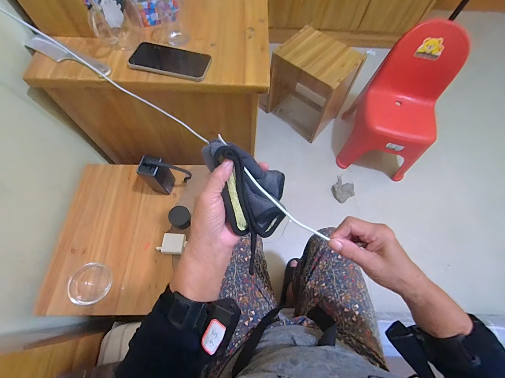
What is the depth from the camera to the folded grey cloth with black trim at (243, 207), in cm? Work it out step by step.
Edge pixels: (207, 144), (253, 273)
Actual span across the line of sight ≈ 19.0 cm
Apparent span = sqrt((253 - 207)^2 + (273 - 144)^2) = 137 px
Focal length ≈ 230 px
Distance = focal length * actual span / apparent span = 230 * 19.0 / 137 = 31.9 cm
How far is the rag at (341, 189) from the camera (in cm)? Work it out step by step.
Edge pixels: (334, 183), (352, 196)
Actual span across the line of sight ≈ 12.2 cm
Apparent span = sqrt((352 - 334)^2 + (196 - 183)^2) = 22 px
Distance = focal length * actual span / apparent span = 230 * 12.2 / 22 = 127.5 cm
